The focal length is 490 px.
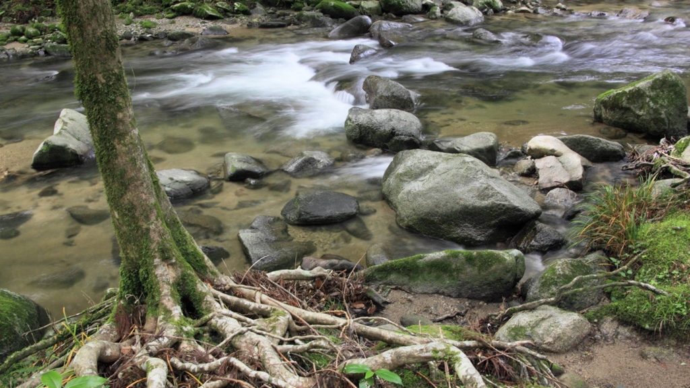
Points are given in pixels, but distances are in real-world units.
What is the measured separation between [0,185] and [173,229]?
5524 mm

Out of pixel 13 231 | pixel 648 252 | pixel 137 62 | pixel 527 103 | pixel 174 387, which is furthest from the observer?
pixel 137 62

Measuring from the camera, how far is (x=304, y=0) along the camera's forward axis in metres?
21.3

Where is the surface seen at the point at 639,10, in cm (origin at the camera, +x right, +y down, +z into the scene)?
(1170, -729, 1967)

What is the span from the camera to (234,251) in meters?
6.05

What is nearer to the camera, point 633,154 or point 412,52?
point 633,154

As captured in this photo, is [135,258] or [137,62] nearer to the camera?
[135,258]

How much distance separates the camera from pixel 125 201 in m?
3.45

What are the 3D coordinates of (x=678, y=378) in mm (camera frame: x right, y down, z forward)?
(2344, 1291, 3471)

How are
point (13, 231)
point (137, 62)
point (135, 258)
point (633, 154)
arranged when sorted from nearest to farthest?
point (135, 258) → point (13, 231) → point (633, 154) → point (137, 62)

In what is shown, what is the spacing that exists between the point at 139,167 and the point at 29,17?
20.1m

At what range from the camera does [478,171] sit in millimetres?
6195

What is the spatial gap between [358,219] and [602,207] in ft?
9.61

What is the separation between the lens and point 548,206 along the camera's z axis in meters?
6.70

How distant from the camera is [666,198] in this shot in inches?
206

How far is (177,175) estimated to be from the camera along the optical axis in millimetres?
7445

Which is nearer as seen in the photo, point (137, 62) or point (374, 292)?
point (374, 292)

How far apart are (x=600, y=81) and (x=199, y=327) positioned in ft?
38.3

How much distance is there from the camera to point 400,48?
15.9 m

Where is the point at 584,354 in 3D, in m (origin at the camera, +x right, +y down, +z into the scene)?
(1.86, 1.25, 3.84)

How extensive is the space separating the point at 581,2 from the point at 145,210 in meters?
24.6

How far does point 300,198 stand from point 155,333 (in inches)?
144

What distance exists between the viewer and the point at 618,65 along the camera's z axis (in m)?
13.2
